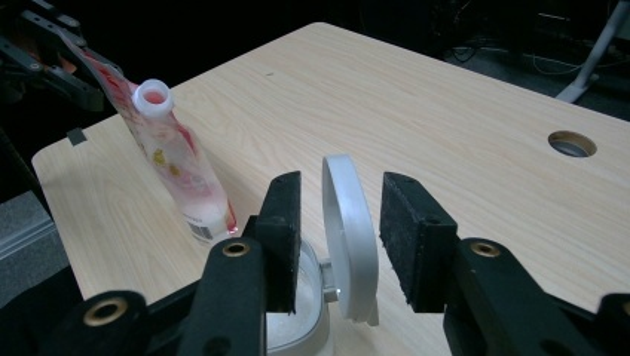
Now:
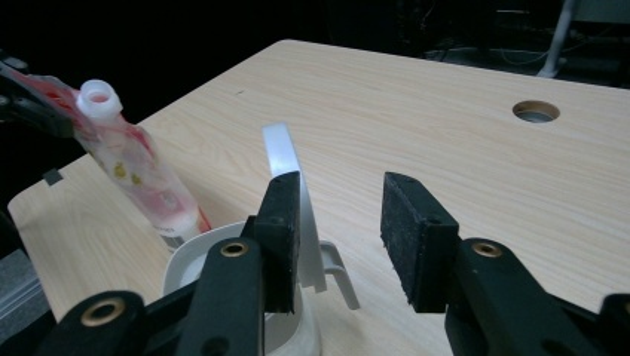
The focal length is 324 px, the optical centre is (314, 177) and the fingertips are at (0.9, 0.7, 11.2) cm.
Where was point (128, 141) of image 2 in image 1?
[176, 136]
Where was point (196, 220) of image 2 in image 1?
[225, 214]
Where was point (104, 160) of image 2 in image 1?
[145, 144]
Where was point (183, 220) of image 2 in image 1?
[212, 212]
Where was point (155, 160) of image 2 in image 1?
[196, 158]
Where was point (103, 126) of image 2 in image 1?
[152, 120]
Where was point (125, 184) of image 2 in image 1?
[162, 171]
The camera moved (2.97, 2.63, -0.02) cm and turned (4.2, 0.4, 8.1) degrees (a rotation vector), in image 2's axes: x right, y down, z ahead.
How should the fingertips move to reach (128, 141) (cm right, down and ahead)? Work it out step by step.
In image 1: (176, 136)
Lens distortion: small
With the camera's turn undone = (176, 136) rotated by (-4.2, -0.4, -8.1) degrees = (171, 180)
Shift in x = 171 - 128 = 43 px
Pixels from centre = 171 - 314 = -143 px
Depth = (focal length · move right - pixels from centre · move ahead) / shift = (324 · 2.97 - (-143) · (-0.02)) / 43 = (962.28 - 2.86) / 43 = 959.42 / 43 = 22.3 cm
Right of the camera = (x - centre x) · depth / focal length = (128 - 314) · 22.3 / 324 = -12.8 cm
Down from the camera = (y - centre y) · depth / focal length = (141 - 177) · 22.3 / 324 = -2.5 cm
Offset = (right, down, depth) - fingertips = (-12.8, -2.5, 22.3) - (0.9, 0.7, 11.2) = (-13.7, -3.2, 11.1) cm
If I closed now, would that point be between the fingertips? no
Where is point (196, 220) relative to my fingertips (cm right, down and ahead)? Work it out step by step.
In image 1: (225, 214)
Lens distortion: small
With the camera's turn undone = (225, 214) rotated by (-4.2, -0.4, -8.1) degrees = (229, 251)
Shift in x = 229 - 196 = 33 px
Pixels from centre = 229 - 314 = -85 px
Depth = (focal length · move right - pixels from centre · move ahead) / shift = (324 · 2.97 - (-85) · (-0.02)) / 33 = (962.28 - 1.7) / 33 = 960.58 / 33 = 29.1 cm
Right of the camera = (x - centre x) · depth / focal length = (196 - 314) · 29.1 / 324 = -10.6 cm
Down from the camera = (y - centre y) · depth / focal length = (220 - 177) · 29.1 / 324 = 3.9 cm
Offset = (right, down, depth) - fingertips = (-10.6, 3.9, 29.1) - (0.9, 0.7, 11.2) = (-11.5, 3.2, 17.9) cm
If I closed now, would that point be between the fingertips? no
